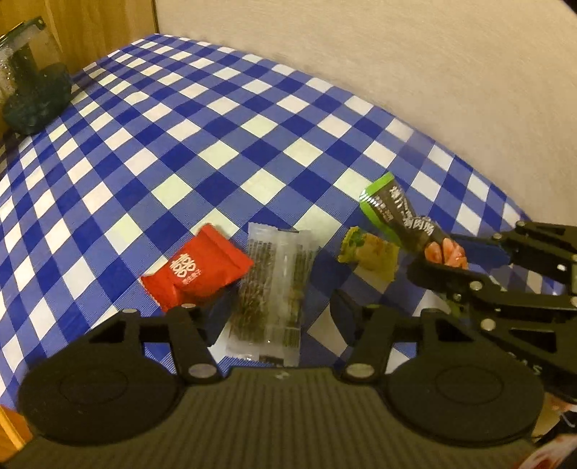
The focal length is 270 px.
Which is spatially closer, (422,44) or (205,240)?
(205,240)

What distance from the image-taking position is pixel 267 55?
0.336 meters

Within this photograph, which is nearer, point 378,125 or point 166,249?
point 166,249

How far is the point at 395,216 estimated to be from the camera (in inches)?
5.88

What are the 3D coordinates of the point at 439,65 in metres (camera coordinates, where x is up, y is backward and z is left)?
(0.169, -0.206, -0.165)

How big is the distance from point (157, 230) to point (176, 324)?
0.426 ft

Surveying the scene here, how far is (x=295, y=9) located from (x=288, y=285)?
0.321m

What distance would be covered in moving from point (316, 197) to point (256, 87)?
6.88 inches

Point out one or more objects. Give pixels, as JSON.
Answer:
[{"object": "glass jar", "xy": [27, 79]}, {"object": "clear packet", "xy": [273, 289]}]

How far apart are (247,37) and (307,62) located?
0.111 m

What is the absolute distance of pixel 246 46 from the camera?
34.2 centimetres

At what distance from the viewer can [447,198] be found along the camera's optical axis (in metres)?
0.229

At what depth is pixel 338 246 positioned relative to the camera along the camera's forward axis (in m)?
0.197

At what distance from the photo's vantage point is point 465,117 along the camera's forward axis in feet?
0.740

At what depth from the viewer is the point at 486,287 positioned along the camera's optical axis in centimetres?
10.6

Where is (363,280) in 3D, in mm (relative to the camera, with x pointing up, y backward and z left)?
(-38, -184, -60)

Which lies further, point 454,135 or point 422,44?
point 454,135

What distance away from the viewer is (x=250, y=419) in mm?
45
